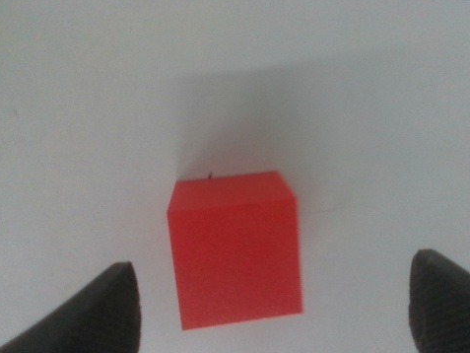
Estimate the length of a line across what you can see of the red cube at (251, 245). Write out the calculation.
Actual size: about 4.6 cm
Opposite edges: (173, 256), (297, 240)
Size in pixels = sqrt((297 - 173)^2 + (256 - 240)^2) = 125 px
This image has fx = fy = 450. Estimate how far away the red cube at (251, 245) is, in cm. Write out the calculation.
Distance = focal length * actual size / size in pixels = 450 * 4.6 / 125 = 16.6 cm
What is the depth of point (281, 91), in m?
0.211
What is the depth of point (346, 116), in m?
0.219
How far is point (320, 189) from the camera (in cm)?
22.2
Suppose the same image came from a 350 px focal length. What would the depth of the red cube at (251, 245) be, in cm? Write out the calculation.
Distance = focal length * actual size / size in pixels = 350 * 4.6 / 125 = 12.9 cm
